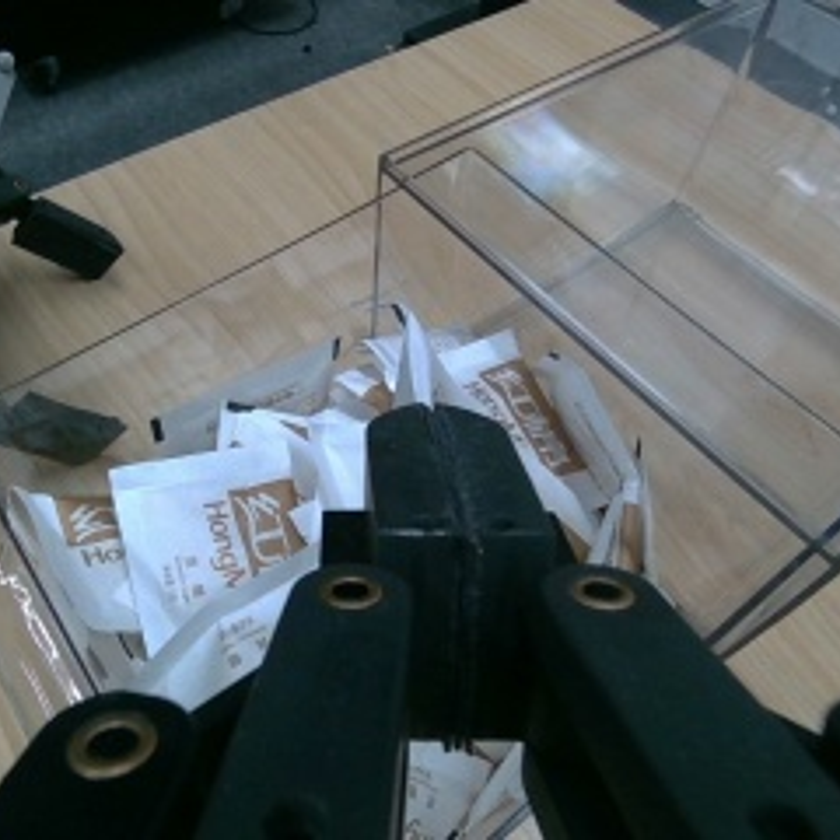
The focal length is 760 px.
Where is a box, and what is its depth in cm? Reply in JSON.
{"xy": [803, 264], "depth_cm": 34.0}
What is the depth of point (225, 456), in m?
0.214
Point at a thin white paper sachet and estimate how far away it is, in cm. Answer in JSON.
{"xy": [208, 502], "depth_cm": 20.5}
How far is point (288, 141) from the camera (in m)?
0.396
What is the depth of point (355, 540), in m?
0.094
